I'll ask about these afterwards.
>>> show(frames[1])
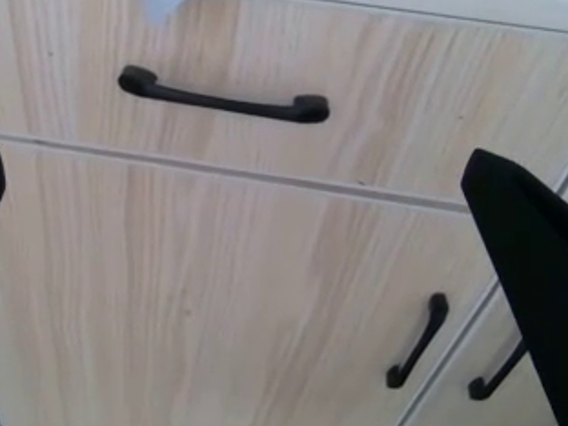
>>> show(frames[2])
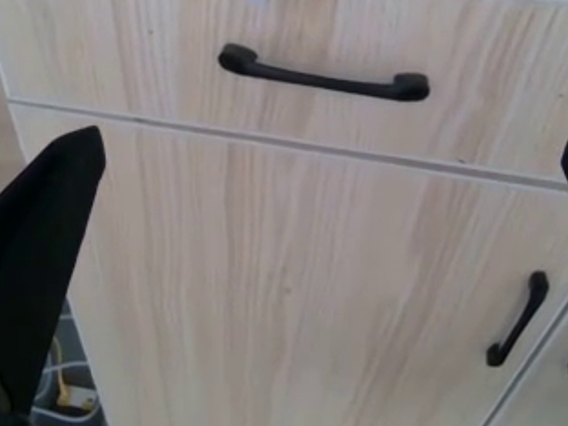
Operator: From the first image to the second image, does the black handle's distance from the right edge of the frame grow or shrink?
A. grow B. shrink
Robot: B
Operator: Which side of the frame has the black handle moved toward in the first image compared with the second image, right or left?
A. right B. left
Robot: B
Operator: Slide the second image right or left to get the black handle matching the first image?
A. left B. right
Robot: A
